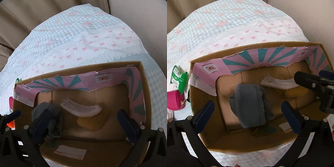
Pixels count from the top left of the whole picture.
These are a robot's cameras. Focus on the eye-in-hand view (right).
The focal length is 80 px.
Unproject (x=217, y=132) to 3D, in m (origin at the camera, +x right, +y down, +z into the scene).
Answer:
(-0.072, 0.112, 0.143)

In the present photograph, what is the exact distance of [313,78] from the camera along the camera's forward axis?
6.9 cm

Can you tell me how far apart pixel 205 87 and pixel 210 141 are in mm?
114

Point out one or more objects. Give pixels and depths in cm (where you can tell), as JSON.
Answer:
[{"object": "bedsheet", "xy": [222, 25], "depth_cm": 24.6}, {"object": "pink pouch", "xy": [174, 100]}, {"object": "green packet", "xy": [179, 78]}, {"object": "cardboard box", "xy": [325, 54]}]

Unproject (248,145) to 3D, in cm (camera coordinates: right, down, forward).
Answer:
(-0.2, 10.3, 10.1)

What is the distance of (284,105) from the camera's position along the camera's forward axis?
0.098 metres

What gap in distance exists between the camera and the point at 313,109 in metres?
0.147

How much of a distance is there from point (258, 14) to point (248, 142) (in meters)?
0.450

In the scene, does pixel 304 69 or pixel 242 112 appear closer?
pixel 242 112

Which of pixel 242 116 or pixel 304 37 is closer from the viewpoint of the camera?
pixel 242 116

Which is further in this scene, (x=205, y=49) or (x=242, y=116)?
(x=205, y=49)

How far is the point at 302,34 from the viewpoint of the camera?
9.95 inches

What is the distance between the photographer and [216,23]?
24.7 cm

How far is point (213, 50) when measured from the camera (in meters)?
0.226

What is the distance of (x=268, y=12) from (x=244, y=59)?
1.121ft

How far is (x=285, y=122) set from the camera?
0.487 ft

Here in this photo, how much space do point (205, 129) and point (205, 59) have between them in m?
0.129

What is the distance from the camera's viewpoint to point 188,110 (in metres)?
0.194
